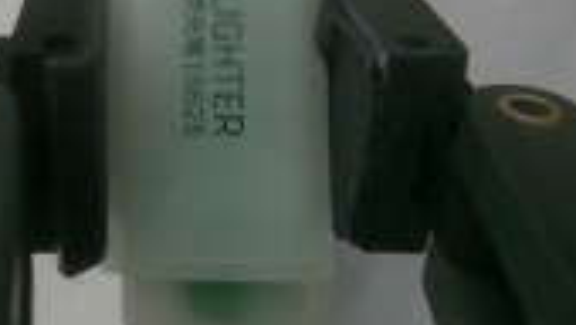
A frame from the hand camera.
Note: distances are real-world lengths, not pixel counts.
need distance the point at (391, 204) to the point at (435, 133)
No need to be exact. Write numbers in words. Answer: Nine millimetres
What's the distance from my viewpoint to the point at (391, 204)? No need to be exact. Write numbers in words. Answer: Eighty-five millimetres
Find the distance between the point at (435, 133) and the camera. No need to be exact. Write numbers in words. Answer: Eighty-one millimetres
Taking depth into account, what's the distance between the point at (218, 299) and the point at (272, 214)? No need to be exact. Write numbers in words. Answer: Thirteen millimetres
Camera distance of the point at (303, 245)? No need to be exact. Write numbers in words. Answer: Eighty-seven millimetres
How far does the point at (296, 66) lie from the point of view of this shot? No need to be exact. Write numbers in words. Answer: Eighty-eight millimetres
